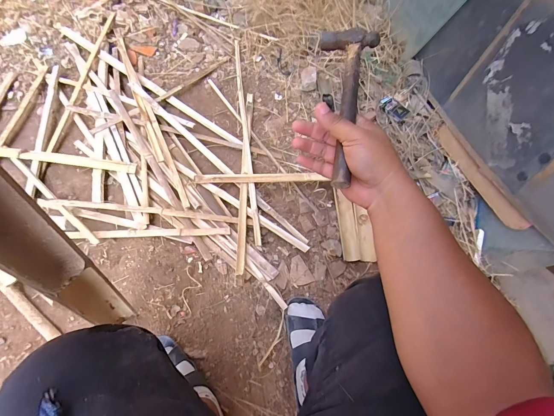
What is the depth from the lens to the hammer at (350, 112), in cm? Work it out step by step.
Edges: (365, 29), (332, 185)
True size across the view ~ 19.9 cm
Size in the image = sqrt((365 - 332)**2 + (185 - 29)**2) = 159 px
Focal length ~ 280 px
Distance = focal length * true size / size in the image = 280 * 19.9 / 159 = 35.0 cm
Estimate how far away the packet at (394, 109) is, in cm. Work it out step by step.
Edges: (381, 99), (405, 118)
True size across the view ~ 11.1 cm
Size in the image = sqrt((405 - 381)**2 + (118 - 99)**2) = 31 px
Distance = focal length * true size / size in the image = 280 * 11.1 / 31 = 100.3 cm
